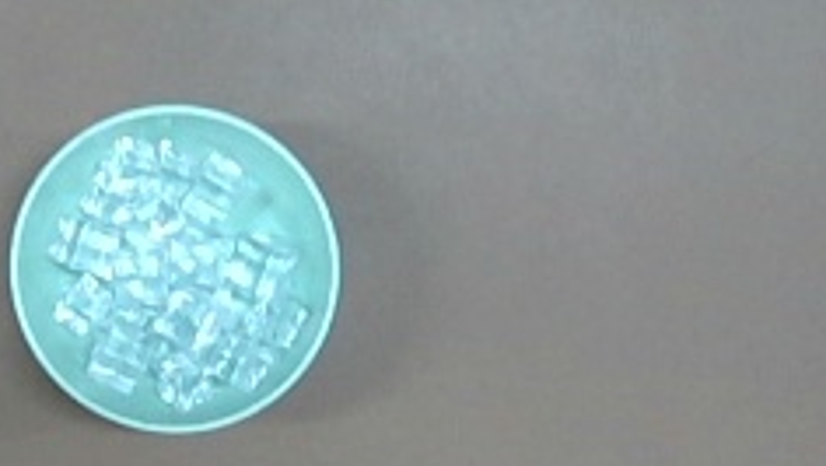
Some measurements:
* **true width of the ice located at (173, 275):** 0.082 m
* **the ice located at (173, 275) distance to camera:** 0.583 m
